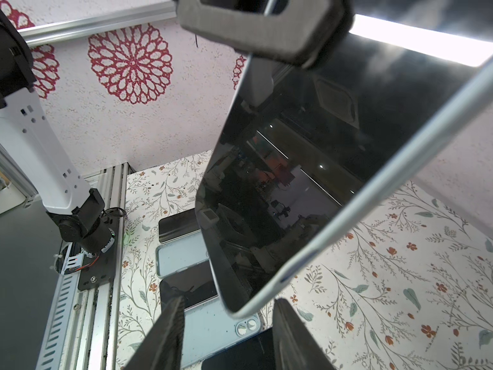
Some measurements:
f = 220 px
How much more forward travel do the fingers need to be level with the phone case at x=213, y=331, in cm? 15.8 centimetres
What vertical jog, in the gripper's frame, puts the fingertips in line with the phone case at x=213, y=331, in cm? 27.4 centimetres down
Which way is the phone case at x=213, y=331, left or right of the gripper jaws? left
